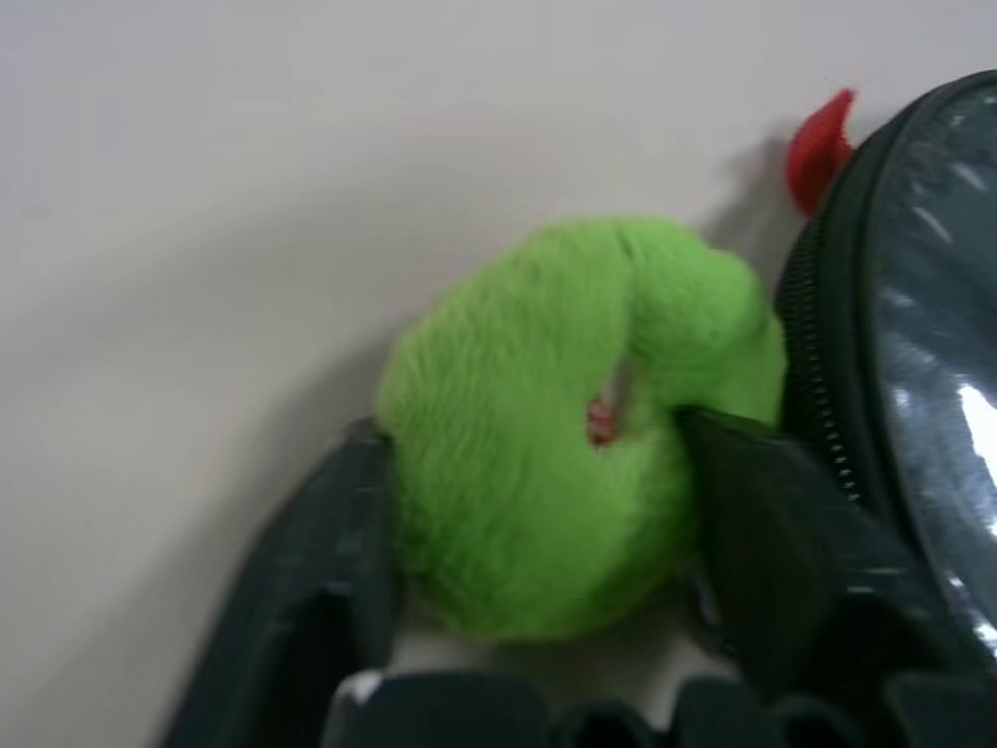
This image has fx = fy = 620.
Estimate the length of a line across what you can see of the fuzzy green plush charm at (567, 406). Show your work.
Real size: about 5.5 cm
Endpoints: (469, 280), (687, 560)
Size in pixels = sqrt((687 - 469)^2 + (560 - 280)^2) = 355 px
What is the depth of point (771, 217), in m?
0.145
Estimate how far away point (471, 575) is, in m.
0.084
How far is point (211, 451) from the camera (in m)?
0.099
